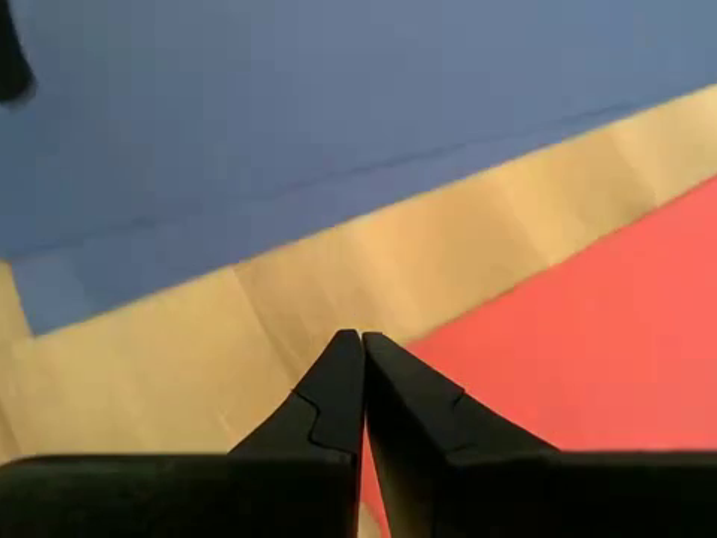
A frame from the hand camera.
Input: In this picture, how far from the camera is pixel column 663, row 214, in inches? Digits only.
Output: 6.5
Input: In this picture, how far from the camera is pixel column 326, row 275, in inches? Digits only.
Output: 5.7
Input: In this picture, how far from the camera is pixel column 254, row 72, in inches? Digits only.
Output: 5.9
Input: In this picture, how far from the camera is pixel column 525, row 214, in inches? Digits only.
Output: 6.2
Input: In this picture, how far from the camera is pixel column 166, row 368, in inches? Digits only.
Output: 5.2
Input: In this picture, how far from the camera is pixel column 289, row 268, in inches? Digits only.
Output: 5.6
